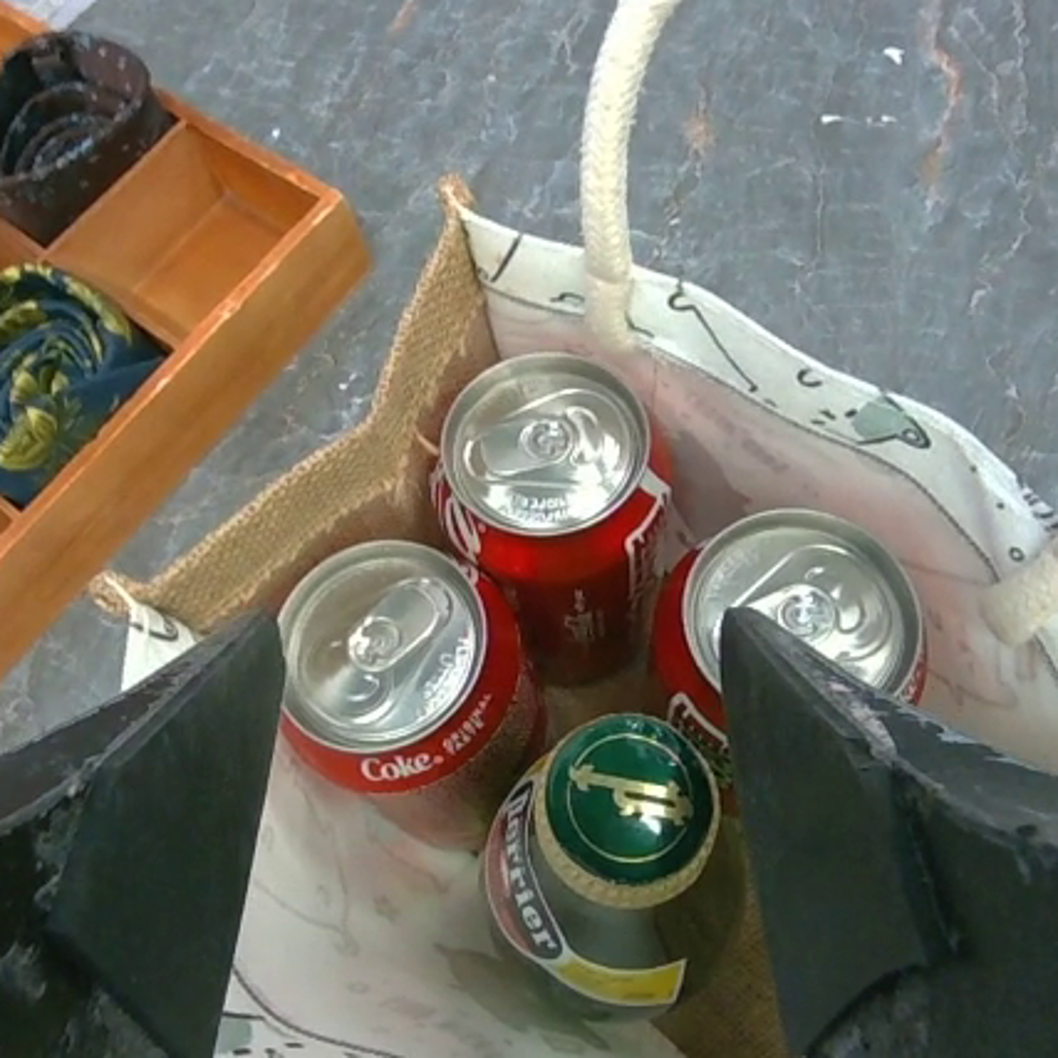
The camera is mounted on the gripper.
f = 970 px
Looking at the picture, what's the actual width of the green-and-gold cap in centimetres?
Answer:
Something like 2.6 cm.
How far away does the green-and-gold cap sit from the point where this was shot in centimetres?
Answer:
That's 13.9 cm.
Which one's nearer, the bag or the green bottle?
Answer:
The green bottle is the nearer one.
